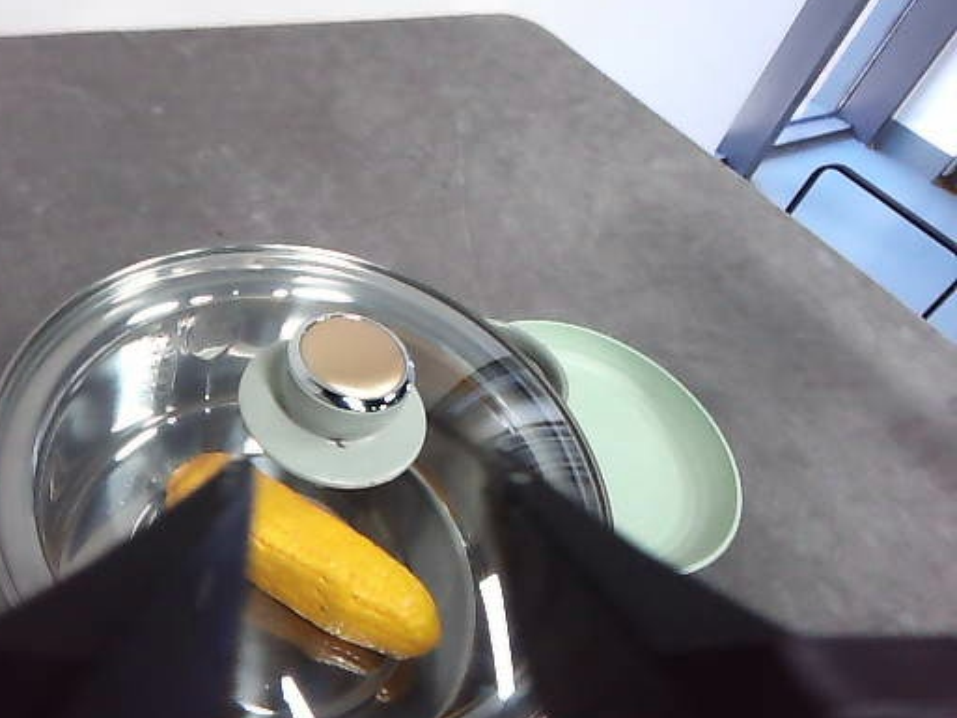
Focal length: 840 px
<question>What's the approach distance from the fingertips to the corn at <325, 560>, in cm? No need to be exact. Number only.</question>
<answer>15</answer>
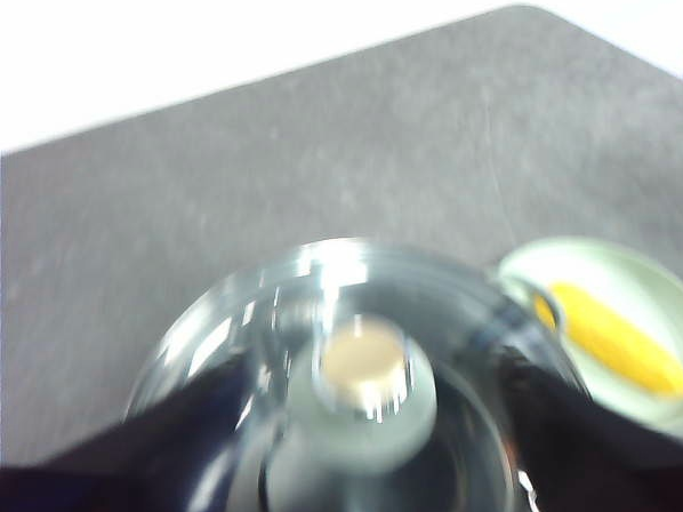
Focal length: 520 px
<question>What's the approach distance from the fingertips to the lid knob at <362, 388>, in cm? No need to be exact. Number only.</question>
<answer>7</answer>
